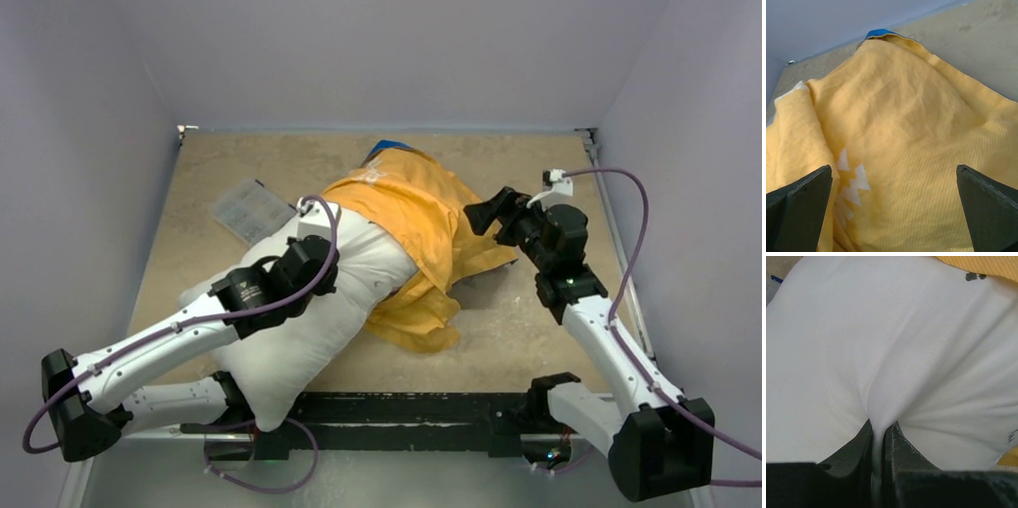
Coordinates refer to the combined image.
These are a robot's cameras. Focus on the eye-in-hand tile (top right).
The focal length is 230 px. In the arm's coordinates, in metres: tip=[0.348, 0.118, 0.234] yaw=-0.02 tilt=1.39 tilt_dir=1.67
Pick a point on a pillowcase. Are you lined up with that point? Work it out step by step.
Pillowcase: pixel (922, 131)
Going straight down, the gripper lands at: (927, 188)
Gap right in the image ≈ -0.004 m
Gap up in the image ≈ 0.057 m
Image right, in the arm's axes = (cos(yaw), sin(yaw)) = (cos(-0.02), sin(-0.02)) = (1.000, -0.020)
Image up, in the arm's axes = (-sin(yaw), cos(yaw)) = (0.020, 1.000)
Move = gap right · image right + gap up · image up = -0.004 · (1.000, -0.020) + 0.057 · (0.020, 1.000) = (-0.003, 0.057) m
Goal = tip + move = (0.348, 0.118) + (-0.003, 0.057) = (0.345, 0.175) m
Distance to move = √((-0.003)² + 0.057²) = 0.057 m
Lined up (within 0.02 m)? 0.057 ≥ 0.02, so no
